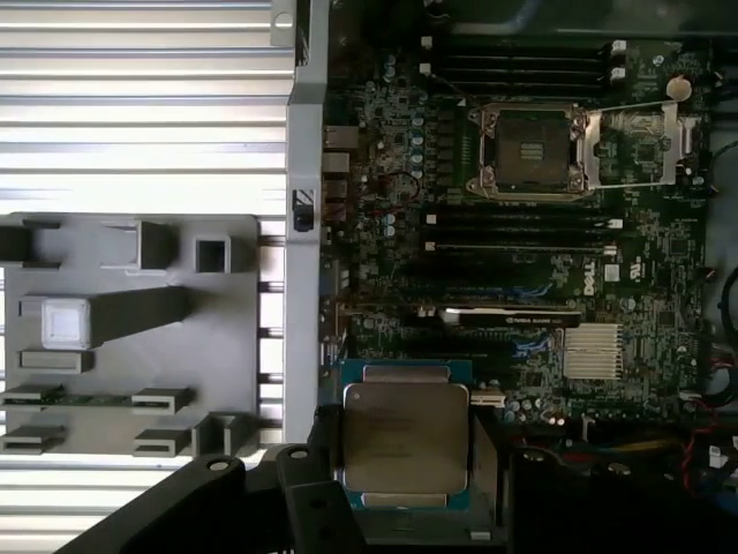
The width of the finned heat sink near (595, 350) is 4.6 centimeters.
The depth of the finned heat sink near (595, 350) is 36.2 centimeters.
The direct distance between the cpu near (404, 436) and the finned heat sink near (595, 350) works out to 26.6 centimeters.
